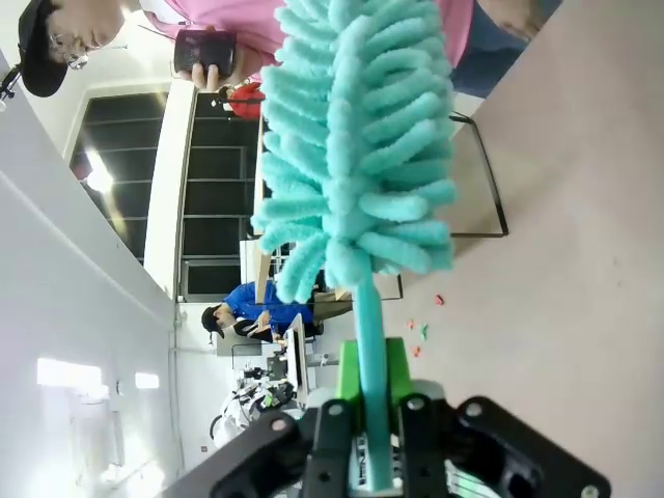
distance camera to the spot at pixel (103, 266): 120.0 inches
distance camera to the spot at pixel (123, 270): 141.4 inches
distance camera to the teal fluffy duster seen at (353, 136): 4.5 inches
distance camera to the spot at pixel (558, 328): 15.5 inches
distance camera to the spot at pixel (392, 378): 4.8 inches
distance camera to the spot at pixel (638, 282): 11.0 inches
